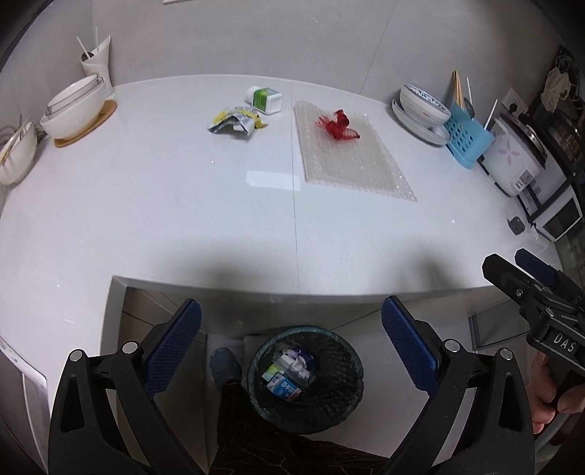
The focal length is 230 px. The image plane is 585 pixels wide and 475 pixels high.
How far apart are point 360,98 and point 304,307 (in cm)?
54.8

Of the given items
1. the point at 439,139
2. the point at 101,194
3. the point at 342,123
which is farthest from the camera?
the point at 439,139

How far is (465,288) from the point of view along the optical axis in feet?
0.870

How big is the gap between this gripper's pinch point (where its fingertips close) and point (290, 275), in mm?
98

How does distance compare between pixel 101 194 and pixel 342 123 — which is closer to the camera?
pixel 101 194

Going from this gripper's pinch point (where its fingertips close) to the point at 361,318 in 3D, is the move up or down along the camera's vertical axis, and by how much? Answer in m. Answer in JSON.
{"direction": "down", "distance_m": 0.143}

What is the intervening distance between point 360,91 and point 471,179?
39.0 centimetres

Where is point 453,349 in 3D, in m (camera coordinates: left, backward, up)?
(-0.060, -0.059, -0.040)

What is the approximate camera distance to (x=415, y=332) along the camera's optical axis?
0.245 feet

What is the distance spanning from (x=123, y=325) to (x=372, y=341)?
1.082 m

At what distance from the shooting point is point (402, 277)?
252 millimetres

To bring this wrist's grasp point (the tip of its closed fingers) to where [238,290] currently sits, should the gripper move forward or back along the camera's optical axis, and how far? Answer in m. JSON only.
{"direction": "forward", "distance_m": 0.081}

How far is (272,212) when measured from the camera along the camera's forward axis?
262mm

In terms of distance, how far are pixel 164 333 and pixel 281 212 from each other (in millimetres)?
208

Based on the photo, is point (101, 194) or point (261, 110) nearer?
point (101, 194)

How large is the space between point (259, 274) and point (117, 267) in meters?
0.162

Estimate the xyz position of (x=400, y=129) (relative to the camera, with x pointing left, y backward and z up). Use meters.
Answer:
(-0.271, -0.459, 0.274)

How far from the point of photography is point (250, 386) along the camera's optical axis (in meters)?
0.422

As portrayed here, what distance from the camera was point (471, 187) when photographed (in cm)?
41.9

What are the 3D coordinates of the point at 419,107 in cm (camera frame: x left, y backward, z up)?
(-31.3, -40.9, 32.3)

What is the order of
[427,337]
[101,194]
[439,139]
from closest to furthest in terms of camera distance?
[427,337] < [101,194] < [439,139]

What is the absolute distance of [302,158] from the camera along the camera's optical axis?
0.321 m

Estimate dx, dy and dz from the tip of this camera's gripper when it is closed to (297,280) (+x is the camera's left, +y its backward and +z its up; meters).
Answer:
(-0.007, -0.096, -0.005)

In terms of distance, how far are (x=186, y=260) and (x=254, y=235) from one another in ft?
0.255

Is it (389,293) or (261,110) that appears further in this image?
(261,110)

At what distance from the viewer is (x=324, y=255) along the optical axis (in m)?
0.247

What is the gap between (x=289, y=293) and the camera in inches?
8.64
